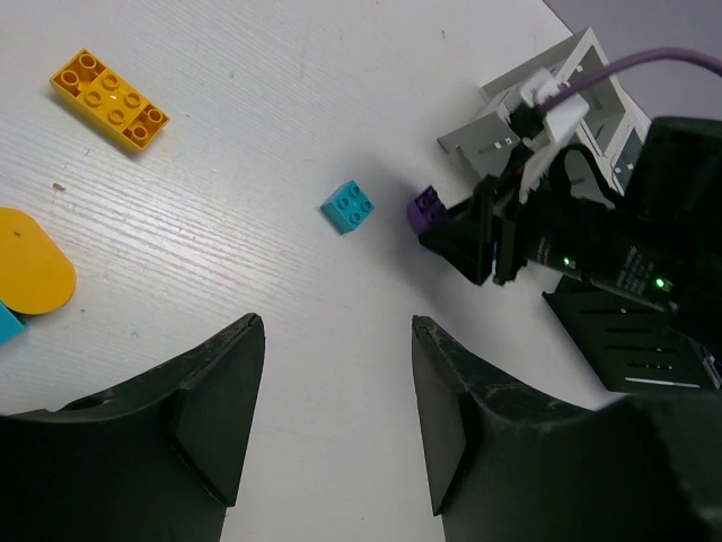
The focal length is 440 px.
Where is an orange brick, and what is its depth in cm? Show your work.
Position in the image: (109, 98)
Opposite edges: (90, 123), (126, 80)
Apparent size = √((126 - 90)² + (123 - 80)²) = 56 px
Real size ≈ 3.7 cm
Distance = focal length × real size / apparent size = 440 × 3.7 / 56 = 29.1 cm
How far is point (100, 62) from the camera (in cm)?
28.0
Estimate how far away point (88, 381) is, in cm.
27.9
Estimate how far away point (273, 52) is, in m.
0.369
